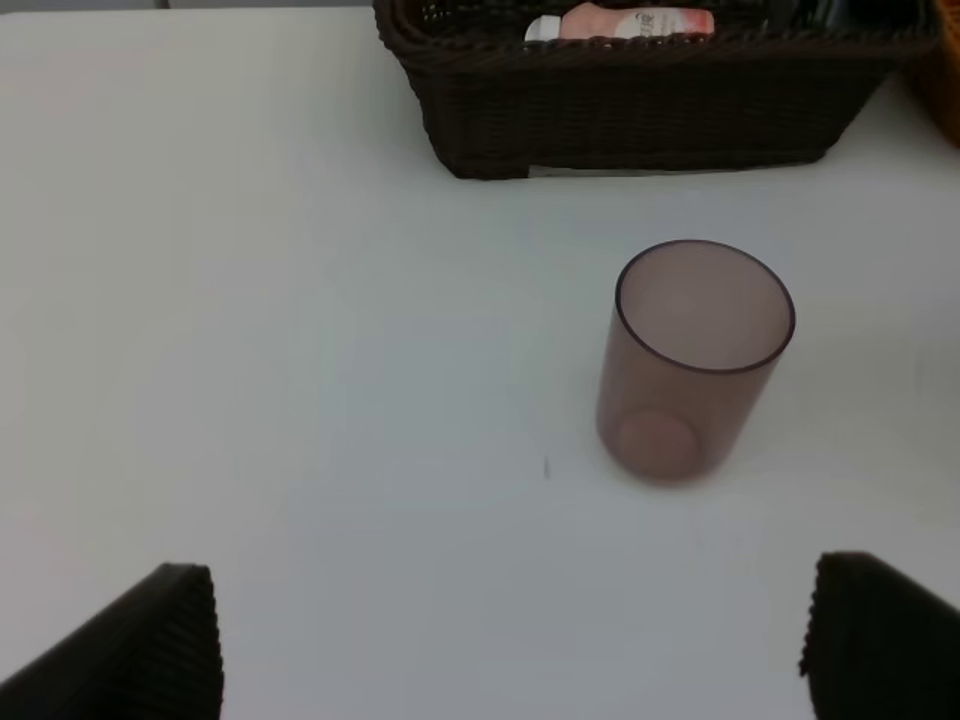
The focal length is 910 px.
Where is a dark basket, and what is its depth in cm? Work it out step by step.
Location: (647, 113)
Edges: (413, 89), (873, 89)
Apparent size = 873 - 413 = 460 px
Actual size ≈ 24.7 cm
Depth = focal length × actual size / apparent size = 910 × 24.7 / 460 = 48.9 cm
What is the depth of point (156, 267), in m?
0.48
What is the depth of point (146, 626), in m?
0.10
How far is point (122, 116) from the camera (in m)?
0.55
